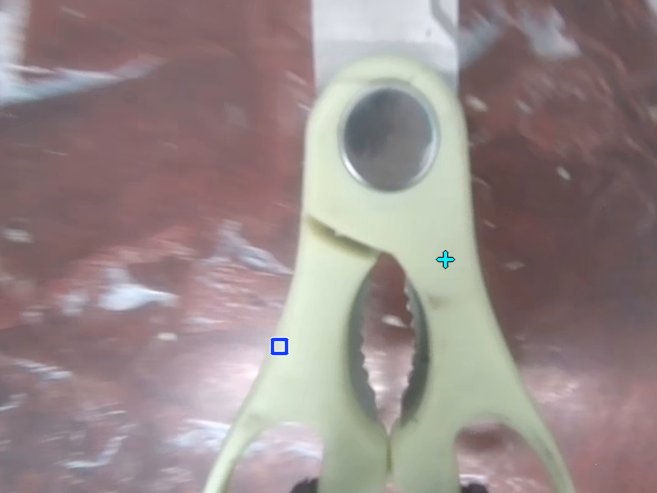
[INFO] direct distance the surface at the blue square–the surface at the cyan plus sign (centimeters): 3
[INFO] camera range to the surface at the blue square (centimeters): 8
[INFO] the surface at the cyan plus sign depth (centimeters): 7
